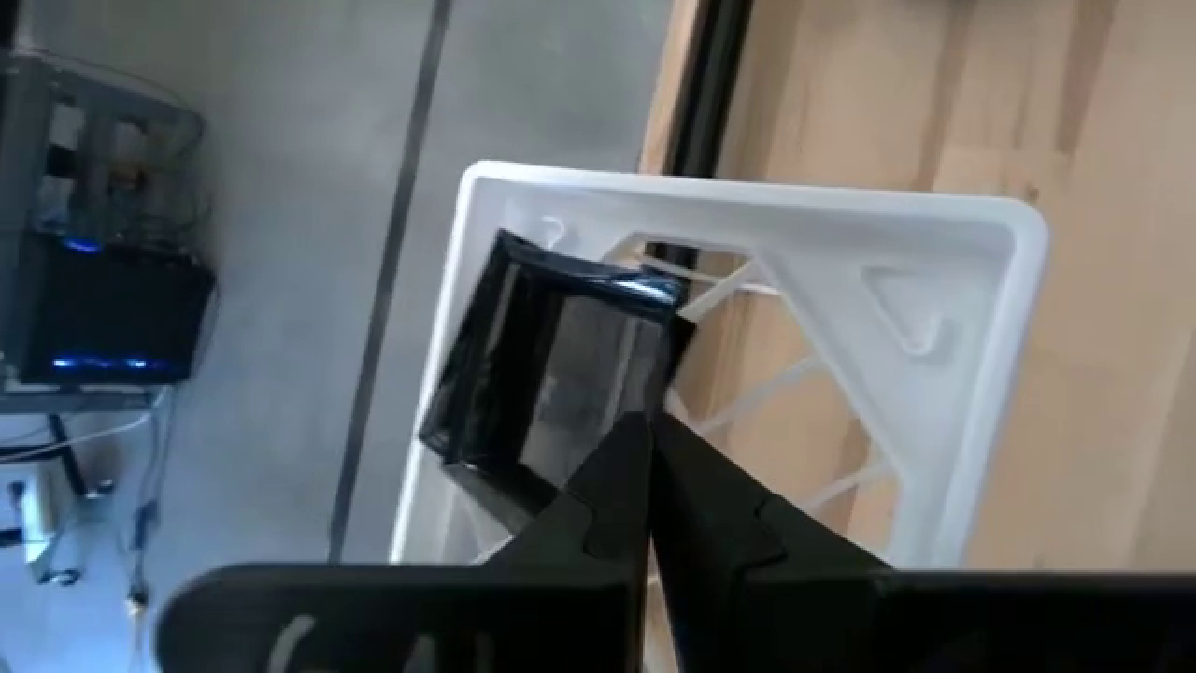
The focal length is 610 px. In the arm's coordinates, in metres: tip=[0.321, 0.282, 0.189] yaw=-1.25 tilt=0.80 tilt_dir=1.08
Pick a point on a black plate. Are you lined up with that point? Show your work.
Black plate: pixel (542, 374)
Spot straight below the gripper: (872, 455)
Offset right in the picture ≈ -0.037 m
Offset up in the picture ≈ 0.018 m
Picture right, in the arm's axes = (cos(yaw), sin(yaw)) = (cos(-1.25), sin(-1.25)) = (0.315, -0.949)
Picture up, in the arm's axes = (-sin(yaw), cos(yaw)) = (0.949, 0.315)
Move = offset right · picture right + offset up · picture up = -0.037 · (0.315, -0.949) + 0.018 · (0.949, 0.315) = (0.005, 0.041) m
Target = tip + move = (0.321, 0.282) + (0.005, 0.041) = (0.326, 0.323) m
Length of the move = √(0.005² + 0.041²) = 0.041 m
Lined up (within 0.02 m)? 0.041 ≥ 0.02, so no
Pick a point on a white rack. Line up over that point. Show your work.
White rack: pixel (935, 243)
Spot straight below the gripper: (872, 455)
Offset right in the picture ≈ 0.046 m
Offset up in the picture ≈ 0.034 m
Picture right, in the arm's axes = (cos(yaw), sin(yaw)) = (cos(-1.25), sin(-1.25)) = (0.315, -0.949)
Picture up, in the arm's axes = (-sin(yaw), cos(yaw)) = (0.949, 0.315)
Move = offset right · picture right + offset up · picture up = 0.046 · (0.315, -0.949) + 0.034 · (0.949, 0.315) = (0.047, -0.033) m
Target = tip + move = (0.321, 0.282) + (0.047, -0.033) = (0.368, 0.249) m
Length of the move = √(0.047² + (-0.033)²) = 0.057 m
Lined up to begin with (within 0.02 m)? 0.057 ≥ 0.02, so no
